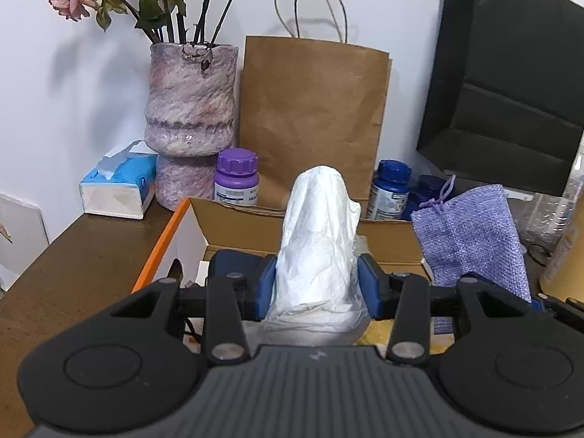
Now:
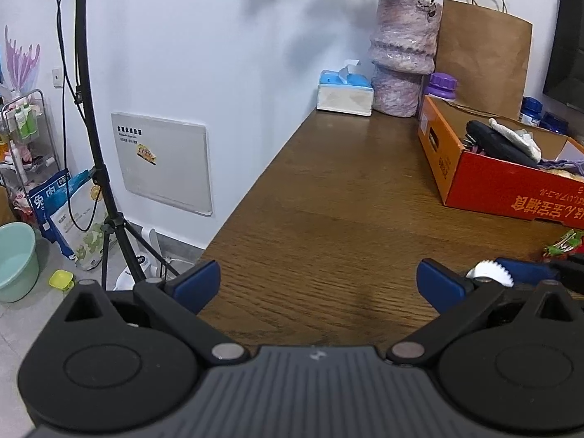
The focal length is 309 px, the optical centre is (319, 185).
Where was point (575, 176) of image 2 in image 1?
hidden
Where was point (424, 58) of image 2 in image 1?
[204, 131]
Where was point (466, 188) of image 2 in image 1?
hidden
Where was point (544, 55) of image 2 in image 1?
[417, 95]
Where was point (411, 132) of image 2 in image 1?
hidden
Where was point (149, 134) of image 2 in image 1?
[1, 211]
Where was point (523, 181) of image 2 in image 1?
hidden
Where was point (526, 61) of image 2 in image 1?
[377, 111]
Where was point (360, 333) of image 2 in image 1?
out of view
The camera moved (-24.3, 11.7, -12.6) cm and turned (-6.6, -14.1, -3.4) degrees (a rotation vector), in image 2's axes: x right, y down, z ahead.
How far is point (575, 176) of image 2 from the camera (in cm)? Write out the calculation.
In image 1: hidden, so can't triangulate
Estimated depth ≈ 33.1 cm
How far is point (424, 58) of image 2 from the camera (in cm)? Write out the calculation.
In image 1: (204, 131)
Lens distortion: too large to triangulate
Estimated depth ≈ 51.6 cm
